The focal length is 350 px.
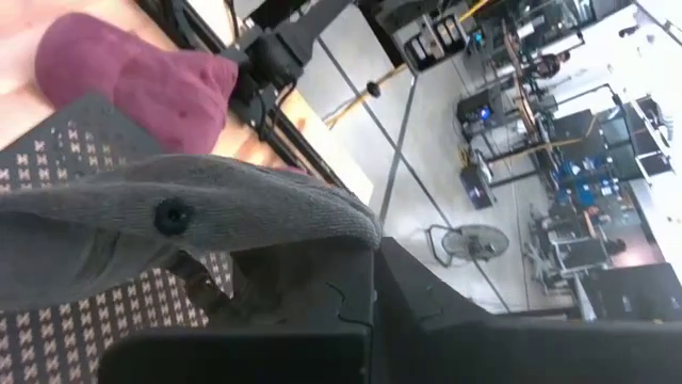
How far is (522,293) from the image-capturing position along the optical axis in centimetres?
447.7

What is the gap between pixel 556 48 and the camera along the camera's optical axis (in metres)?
4.773

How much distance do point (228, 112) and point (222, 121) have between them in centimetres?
14.5

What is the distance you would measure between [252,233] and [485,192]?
457.0cm

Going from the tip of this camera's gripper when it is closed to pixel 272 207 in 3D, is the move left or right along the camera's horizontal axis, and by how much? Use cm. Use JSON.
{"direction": "left", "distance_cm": 3.0}

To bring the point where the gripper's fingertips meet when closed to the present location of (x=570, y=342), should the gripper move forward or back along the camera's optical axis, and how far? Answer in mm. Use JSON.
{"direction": "back", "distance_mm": 74}

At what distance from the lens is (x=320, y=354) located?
0.035 m

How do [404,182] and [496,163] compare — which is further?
[496,163]

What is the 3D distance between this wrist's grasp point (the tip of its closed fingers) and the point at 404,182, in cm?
297.6

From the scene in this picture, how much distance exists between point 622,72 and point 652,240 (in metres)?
2.183

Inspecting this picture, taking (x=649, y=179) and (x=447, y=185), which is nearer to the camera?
(x=447, y=185)

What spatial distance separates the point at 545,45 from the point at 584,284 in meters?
3.766

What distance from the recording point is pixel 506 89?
16.044 ft

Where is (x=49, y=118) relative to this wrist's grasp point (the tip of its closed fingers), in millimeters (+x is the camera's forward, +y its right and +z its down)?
(165, -241, -79)

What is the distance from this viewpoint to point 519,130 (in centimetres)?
472.2

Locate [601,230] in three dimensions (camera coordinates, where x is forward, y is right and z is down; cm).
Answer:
(442.4, 342.2, 46.7)

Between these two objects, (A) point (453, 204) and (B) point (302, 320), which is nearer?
(B) point (302, 320)

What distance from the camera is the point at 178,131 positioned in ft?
1.383

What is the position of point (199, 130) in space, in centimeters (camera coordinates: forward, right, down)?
(43.3, -17.3, -8.1)

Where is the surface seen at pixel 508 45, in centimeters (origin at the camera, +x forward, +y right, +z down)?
(502.2, 251.6, -219.2)

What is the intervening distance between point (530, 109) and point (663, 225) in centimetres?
209.6

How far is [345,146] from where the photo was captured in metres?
2.472

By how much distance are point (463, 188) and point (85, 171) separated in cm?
427.5

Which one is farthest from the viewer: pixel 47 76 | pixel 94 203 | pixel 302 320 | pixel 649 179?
pixel 649 179

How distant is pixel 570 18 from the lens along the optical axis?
15.171 feet

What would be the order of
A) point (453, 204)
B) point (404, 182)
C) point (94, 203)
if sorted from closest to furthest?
point (94, 203) → point (404, 182) → point (453, 204)

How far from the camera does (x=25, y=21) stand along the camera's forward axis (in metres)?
0.397
